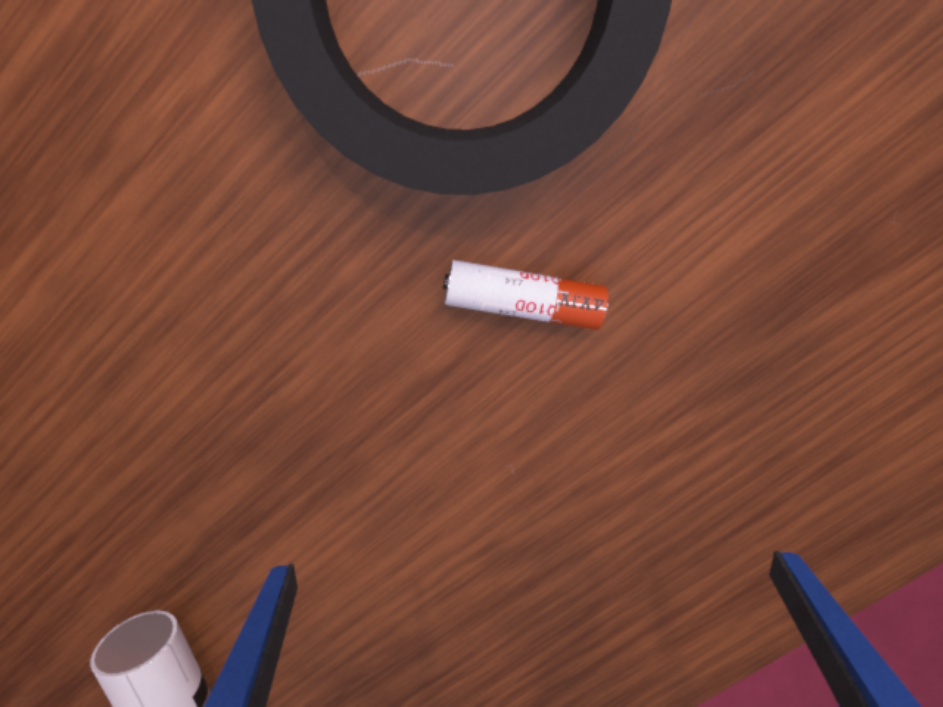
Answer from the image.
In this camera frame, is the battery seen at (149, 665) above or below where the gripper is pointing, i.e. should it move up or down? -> Down.
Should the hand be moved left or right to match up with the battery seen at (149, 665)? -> Left.
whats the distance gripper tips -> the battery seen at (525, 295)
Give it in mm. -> 114 mm.
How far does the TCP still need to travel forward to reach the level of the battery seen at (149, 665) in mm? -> 95 mm.
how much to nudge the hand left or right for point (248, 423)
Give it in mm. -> Left: 88 mm.
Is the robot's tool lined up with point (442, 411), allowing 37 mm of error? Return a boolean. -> False
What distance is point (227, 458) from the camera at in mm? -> 263 mm.
